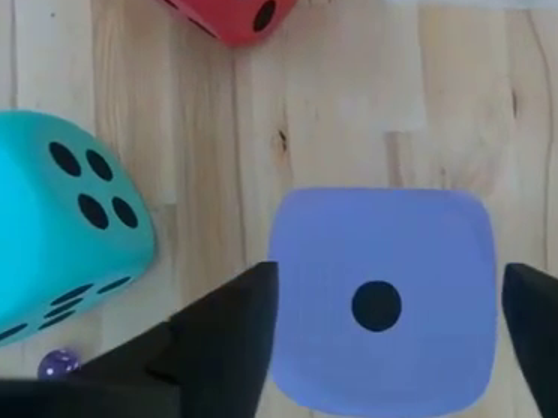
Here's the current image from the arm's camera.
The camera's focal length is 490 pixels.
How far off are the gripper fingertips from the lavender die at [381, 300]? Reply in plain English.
The straight-line distance between the gripper tips and the lavender die at [381, 300] is 5.5 cm.
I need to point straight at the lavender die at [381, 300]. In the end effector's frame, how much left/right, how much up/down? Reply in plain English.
To line the gripper up with the lavender die at [381, 300] in its own frame, it should move 0.1 cm right and 3.3 cm down.
